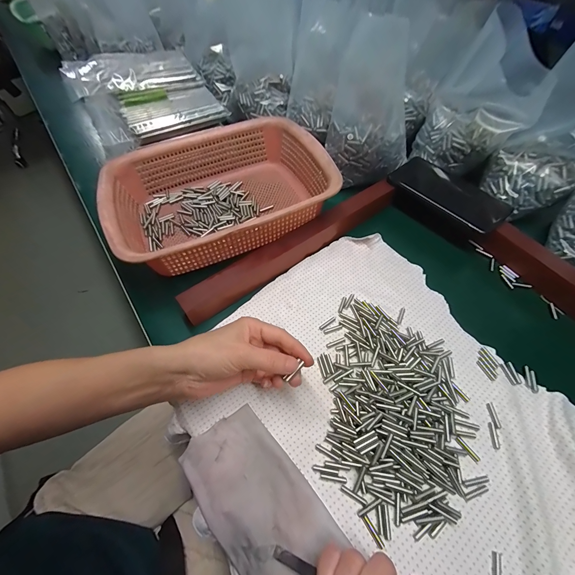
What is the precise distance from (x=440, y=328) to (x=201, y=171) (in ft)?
1.403

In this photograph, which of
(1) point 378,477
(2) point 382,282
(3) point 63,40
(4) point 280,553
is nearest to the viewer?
(4) point 280,553

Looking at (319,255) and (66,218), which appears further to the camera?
(66,218)

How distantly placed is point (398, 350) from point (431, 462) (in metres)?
0.104

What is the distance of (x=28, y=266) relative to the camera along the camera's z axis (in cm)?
134.5

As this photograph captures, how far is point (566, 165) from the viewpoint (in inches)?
14.84

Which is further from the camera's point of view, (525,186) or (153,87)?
(153,87)

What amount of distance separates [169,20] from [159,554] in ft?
3.090

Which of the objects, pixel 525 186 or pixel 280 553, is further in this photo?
pixel 525 186

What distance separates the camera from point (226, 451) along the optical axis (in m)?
0.262

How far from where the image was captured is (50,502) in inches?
13.59

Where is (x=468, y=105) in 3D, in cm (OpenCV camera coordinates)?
(25.4, -25.5, 39.7)

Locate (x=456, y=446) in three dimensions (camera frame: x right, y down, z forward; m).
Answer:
(0.156, 0.147, 0.262)

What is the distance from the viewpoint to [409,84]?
472mm

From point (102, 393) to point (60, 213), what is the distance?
1.501 meters

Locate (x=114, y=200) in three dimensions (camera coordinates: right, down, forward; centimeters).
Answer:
(-23.1, -11.6, 37.7)

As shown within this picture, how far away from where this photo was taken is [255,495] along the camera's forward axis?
0.243 metres

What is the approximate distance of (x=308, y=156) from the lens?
420 mm

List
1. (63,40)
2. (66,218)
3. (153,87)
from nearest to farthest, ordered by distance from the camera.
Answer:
(153,87) → (63,40) → (66,218)

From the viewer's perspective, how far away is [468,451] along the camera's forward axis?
0.261 meters

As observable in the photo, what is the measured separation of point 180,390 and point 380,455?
0.186 m

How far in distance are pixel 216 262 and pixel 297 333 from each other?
0.144 m

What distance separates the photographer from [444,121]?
1.422 ft
